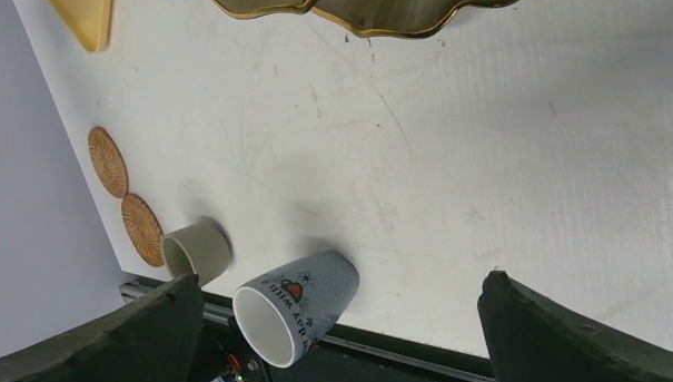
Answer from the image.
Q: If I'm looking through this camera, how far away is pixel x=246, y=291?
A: 0.354 m.
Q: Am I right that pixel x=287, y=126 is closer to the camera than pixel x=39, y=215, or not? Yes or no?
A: Yes.
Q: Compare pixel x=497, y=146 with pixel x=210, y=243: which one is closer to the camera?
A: Pixel x=497, y=146.
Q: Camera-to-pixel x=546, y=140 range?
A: 0.258 m.
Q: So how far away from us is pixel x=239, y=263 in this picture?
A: 0.518 m.
